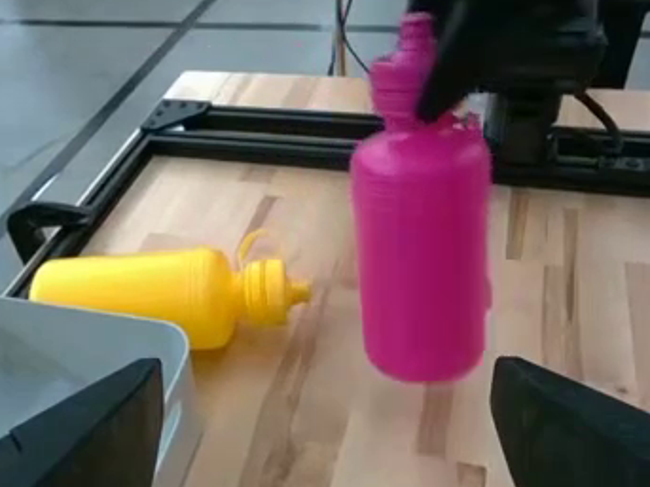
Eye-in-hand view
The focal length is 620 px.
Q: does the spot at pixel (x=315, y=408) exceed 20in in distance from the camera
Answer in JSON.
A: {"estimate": false}
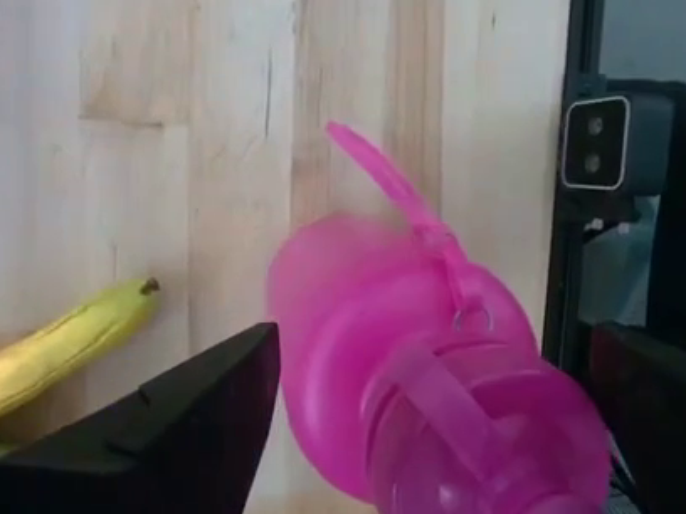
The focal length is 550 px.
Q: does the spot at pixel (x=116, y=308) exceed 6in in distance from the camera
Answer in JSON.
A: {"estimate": true}
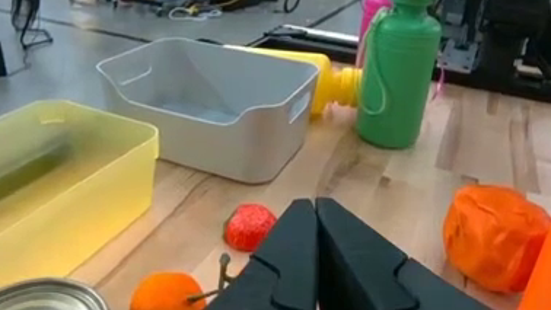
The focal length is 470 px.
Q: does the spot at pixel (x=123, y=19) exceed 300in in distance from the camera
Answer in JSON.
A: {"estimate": false}
